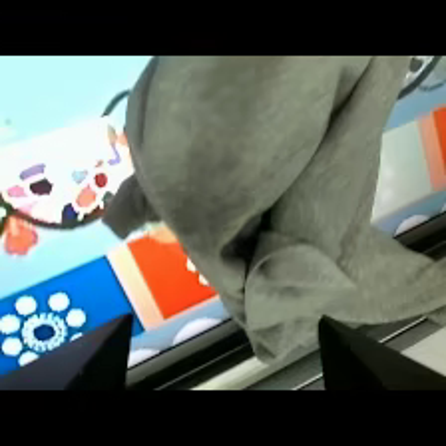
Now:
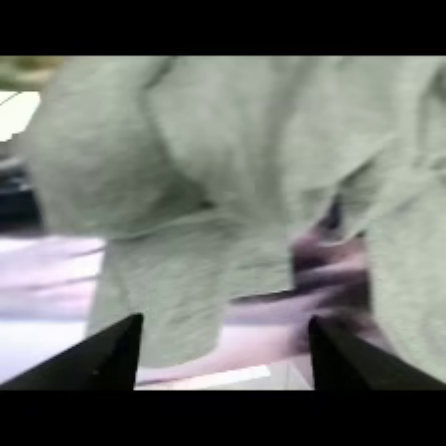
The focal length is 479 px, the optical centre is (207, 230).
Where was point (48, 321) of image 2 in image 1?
out of view
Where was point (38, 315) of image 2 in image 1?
out of view
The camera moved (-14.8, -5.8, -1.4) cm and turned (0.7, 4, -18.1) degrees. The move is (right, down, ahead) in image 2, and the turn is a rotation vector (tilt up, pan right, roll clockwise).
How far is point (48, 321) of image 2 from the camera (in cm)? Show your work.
Same point in image 1: out of view, so can't triangulate
Depth ≈ 30.5 cm
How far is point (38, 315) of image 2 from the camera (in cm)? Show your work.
Same point in image 1: out of view, so can't triangulate
Depth ≈ 30.1 cm
